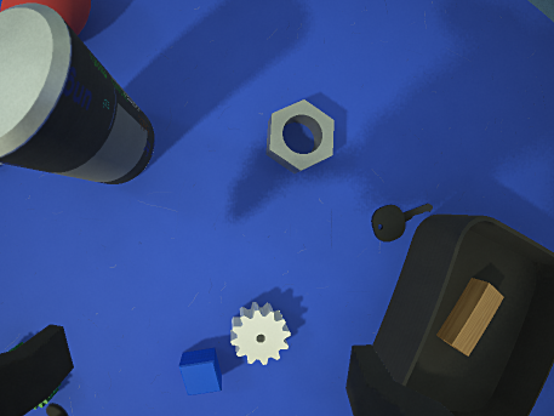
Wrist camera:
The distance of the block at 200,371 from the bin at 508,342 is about 268 millimetres.
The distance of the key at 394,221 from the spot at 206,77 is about 161 millimetres.
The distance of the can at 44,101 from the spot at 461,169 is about 265 millimetres.
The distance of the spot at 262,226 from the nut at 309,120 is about 73 millimetres.
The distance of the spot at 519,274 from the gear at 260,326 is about 233 millimetres.
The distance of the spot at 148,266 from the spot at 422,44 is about 263 millimetres.
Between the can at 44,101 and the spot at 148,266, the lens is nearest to the can at 44,101.
